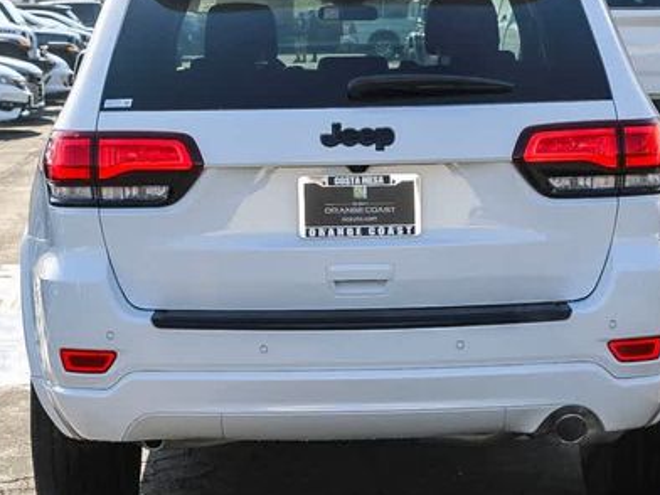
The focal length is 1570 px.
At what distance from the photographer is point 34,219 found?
4.40 meters

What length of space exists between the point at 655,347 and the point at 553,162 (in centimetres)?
57

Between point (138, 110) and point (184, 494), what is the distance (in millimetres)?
1586

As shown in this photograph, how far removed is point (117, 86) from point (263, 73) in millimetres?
395

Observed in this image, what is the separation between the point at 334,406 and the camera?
4.09m

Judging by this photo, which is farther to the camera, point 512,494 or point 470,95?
point 512,494

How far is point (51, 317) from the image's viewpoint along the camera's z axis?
4.22 metres

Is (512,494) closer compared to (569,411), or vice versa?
(569,411)

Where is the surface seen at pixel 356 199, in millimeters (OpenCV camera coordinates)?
(68, -125, 4104)

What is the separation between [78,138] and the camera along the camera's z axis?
4.16 meters

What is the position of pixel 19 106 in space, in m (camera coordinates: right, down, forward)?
(-4.05, -1.83, 20.48)

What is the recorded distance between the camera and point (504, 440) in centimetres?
429

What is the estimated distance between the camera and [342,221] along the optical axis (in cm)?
411

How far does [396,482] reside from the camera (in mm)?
5288

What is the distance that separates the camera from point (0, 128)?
22035 mm

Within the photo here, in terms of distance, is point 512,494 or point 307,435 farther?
point 512,494

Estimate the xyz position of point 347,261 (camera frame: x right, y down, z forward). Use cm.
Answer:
(5, 4, 409)

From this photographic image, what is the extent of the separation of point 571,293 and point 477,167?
1.37 feet

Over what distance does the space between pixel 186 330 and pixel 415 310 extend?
60 cm

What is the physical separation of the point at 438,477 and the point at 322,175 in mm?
1627

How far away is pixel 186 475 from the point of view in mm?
5443
